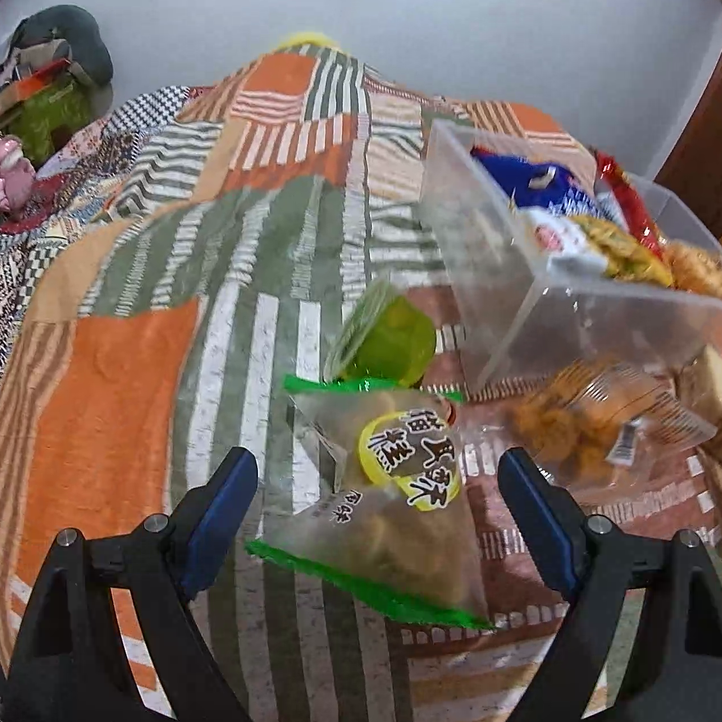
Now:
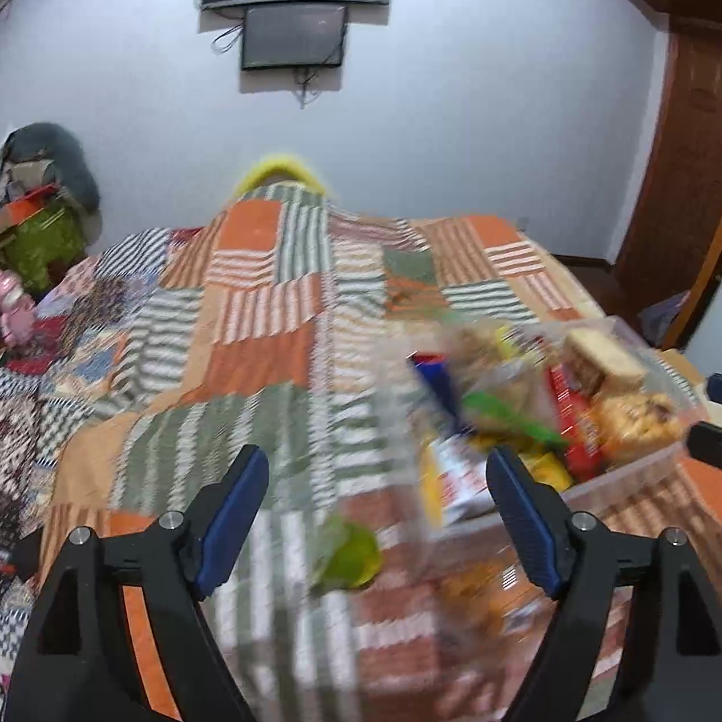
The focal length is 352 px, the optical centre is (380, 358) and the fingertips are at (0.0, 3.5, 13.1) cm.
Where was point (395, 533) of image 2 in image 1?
[444, 337]
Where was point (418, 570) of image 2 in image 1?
[480, 382]
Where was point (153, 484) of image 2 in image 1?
[138, 280]
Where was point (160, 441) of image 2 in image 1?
[155, 234]
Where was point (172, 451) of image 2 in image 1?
[168, 243]
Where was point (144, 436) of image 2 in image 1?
[137, 235]
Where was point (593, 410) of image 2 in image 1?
[669, 254]
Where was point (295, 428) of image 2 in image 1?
[323, 218]
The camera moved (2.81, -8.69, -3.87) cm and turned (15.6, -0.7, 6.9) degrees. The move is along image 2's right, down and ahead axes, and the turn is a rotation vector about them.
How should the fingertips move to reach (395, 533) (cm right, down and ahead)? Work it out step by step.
Same point in image 1: (444, 337)
Lens distortion: too large to triangulate
Depth ≈ 22.3 cm
Right of the camera ≈ 1.0 cm
Down from the camera ≈ 12.2 cm
From the fingertips = (right, down, depth) - fingertips = (1.0, 12.2, 22.3) - (0.0, 3.5, 13.1) = (1.0, 8.7, 9.2) cm
Would closing now pinch that exact spot? no
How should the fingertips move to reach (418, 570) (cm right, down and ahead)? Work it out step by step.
Same point in image 1: (480, 382)
Lens distortion: too large to triangulate
Depth ≈ 19.4 cm
Right of the camera ≈ 2.4 cm
Down from the camera ≈ 13.5 cm
From the fingertips = (right, down, depth) - fingertips = (2.4, 13.5, 19.4) - (0.0, 3.5, 13.1) = (2.4, 10.0, 6.3) cm
Would closing now pinch that exact spot? no
